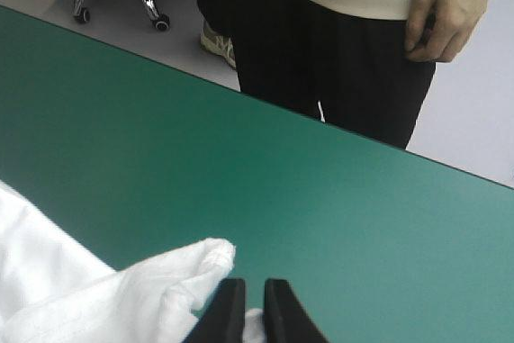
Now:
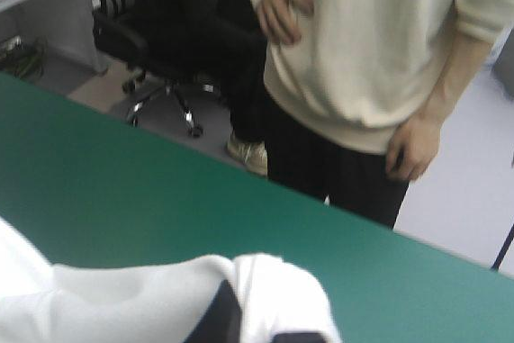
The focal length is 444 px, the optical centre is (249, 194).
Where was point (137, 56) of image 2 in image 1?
out of view
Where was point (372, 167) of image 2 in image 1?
[384, 43]
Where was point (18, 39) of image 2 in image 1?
out of view
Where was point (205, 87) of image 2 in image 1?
out of view
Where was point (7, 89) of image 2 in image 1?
out of view
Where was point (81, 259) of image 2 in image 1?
out of view
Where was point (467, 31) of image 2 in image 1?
out of view
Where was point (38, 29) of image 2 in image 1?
out of view
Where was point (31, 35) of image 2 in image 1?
out of view
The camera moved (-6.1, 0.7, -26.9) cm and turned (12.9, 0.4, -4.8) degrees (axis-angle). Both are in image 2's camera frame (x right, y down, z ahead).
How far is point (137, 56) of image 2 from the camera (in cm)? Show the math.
In image 1: out of view, so can't triangulate
Depth ~ 175.3 cm
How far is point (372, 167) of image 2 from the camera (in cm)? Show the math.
In image 1: (384, 43)
Lens distortion: small
Without the rotation = (384, 43) rotated by (-12.9, -0.4, 4.8) degrees = (382, 159)
Shift in x = 382 - 372 = 10 px
Pixels from centre = 382 - 249 = 133 px
Depth = (focal length * move right - pixels from centre * move ahead) / shift = (444 * (-6.1) - 133 * (-26.9)) / 10 = (-2708.4 - (-3577.7)) / 10 = 869.3 / 10 = 86.9 cm
